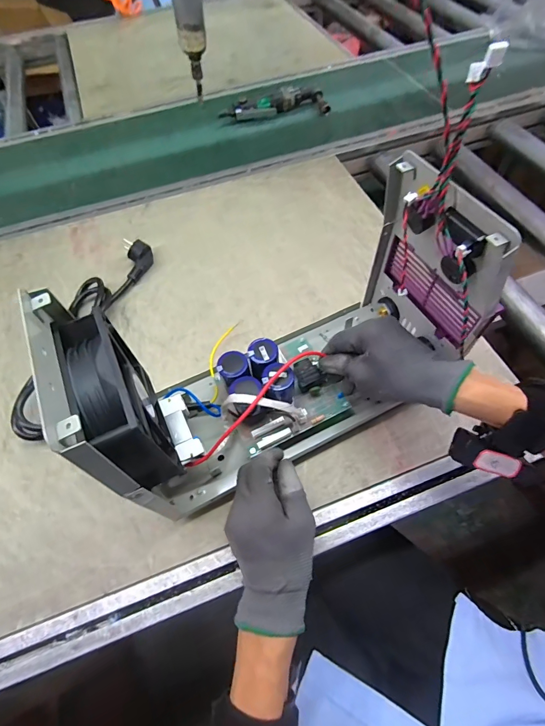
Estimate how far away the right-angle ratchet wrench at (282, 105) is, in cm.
80.3
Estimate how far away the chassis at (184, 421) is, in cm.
36.2
